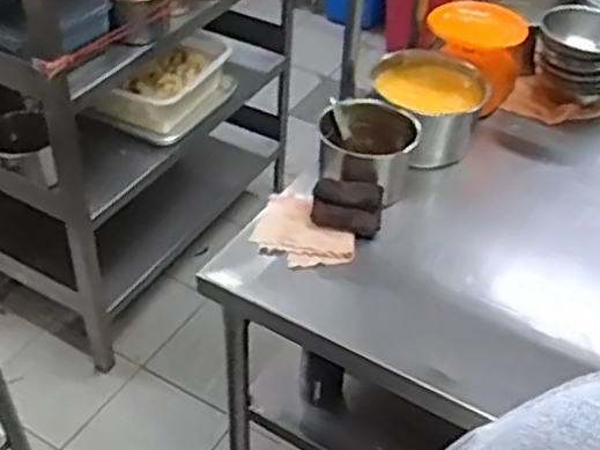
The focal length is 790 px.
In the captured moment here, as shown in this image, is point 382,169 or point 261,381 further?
point 261,381

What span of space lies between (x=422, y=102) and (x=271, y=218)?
325 mm

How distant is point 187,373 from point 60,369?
345 millimetres

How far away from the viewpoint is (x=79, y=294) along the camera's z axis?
1949 mm

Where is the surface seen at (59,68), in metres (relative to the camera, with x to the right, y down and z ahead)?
(-0.437, -0.283, 1.424)

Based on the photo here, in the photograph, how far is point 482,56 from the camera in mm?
1360

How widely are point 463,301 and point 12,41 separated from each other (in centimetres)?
100.1

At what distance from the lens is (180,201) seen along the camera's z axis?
8.130ft

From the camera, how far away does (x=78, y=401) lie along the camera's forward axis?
6.546 feet

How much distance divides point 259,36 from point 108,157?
28.36 inches

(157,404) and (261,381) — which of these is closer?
(261,381)

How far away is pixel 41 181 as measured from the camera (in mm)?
1742

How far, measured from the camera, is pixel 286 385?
1.336 metres

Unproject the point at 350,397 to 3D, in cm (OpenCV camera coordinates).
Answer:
(8.0, 27.3, 124.3)

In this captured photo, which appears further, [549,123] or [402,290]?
[549,123]

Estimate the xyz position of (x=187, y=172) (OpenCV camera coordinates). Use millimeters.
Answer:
(-354, -164, 2475)

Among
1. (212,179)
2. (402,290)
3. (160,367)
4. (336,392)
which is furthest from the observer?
(212,179)

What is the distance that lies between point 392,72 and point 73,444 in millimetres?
1210

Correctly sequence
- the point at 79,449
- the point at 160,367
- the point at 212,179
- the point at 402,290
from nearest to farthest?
1. the point at 402,290
2. the point at 79,449
3. the point at 160,367
4. the point at 212,179

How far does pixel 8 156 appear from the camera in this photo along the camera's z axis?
1.777m

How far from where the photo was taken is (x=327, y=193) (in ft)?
3.773

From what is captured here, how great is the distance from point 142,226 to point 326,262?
1359 mm

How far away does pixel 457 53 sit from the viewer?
1.387 meters
